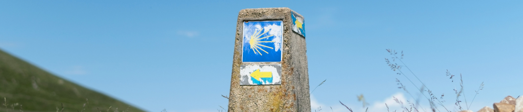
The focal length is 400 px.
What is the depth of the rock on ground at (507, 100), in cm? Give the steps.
Edges: (500, 100), (515, 103)
Physical span ≈ 16.8 cm
Span in pixels = sqrt((515 - 500)^2 + (103 - 100)^2) = 15 px
Distance = focal length * physical span / span in pixels = 400 * 16.8 / 15 = 448.0 cm
